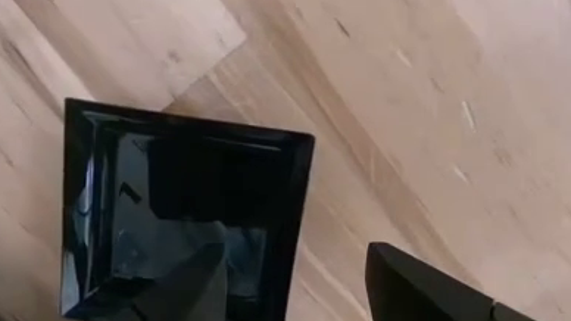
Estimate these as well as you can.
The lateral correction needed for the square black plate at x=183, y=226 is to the left.
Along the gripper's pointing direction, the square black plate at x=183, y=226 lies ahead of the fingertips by 2.2 centimeters.
